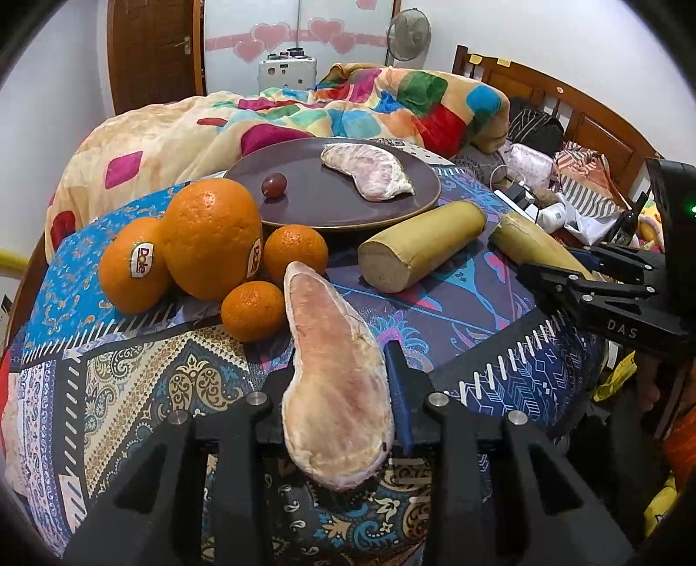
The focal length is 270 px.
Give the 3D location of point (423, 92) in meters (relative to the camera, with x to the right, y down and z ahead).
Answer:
(0.202, -0.507, 0.571)

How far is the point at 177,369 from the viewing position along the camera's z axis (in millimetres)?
112

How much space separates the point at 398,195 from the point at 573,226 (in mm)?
697

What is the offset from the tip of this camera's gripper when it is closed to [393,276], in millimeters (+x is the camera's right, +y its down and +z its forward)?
(24, -37, 11)

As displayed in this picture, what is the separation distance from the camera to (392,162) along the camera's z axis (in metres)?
0.223

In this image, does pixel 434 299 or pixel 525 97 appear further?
pixel 525 97

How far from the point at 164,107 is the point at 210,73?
1139mm

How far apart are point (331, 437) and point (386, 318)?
8.3cm

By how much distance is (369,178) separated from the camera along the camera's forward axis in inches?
8.55

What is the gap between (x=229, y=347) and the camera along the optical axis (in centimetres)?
12.5

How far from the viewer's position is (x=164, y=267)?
0.122 meters

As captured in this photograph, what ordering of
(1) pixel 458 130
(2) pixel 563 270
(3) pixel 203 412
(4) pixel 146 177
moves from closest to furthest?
(3) pixel 203 412, (2) pixel 563 270, (4) pixel 146 177, (1) pixel 458 130

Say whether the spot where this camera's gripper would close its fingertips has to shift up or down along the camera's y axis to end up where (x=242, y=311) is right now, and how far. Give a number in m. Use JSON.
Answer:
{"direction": "up", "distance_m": 0.021}

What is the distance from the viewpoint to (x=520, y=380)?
4.55 inches

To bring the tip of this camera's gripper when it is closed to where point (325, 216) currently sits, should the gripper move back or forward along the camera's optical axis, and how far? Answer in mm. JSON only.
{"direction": "forward", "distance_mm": 63}

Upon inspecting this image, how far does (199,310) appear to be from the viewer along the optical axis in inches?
5.49

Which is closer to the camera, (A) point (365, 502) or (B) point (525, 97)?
(A) point (365, 502)

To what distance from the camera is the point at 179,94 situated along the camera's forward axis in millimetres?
1579

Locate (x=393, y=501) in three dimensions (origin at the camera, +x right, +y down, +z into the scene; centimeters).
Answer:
(1.7, 8.7, 7.8)

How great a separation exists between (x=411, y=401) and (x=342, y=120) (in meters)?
0.602

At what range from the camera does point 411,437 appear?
0.214 ft

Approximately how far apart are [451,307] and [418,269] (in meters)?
0.034

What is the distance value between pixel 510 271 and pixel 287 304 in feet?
0.543

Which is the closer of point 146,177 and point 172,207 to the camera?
point 172,207

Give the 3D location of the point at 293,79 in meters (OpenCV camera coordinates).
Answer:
(-0.341, -1.229, 1.274)

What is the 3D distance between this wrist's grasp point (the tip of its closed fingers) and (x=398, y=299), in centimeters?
4.3

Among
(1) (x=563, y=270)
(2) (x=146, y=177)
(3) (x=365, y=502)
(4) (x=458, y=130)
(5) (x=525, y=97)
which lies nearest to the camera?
(3) (x=365, y=502)
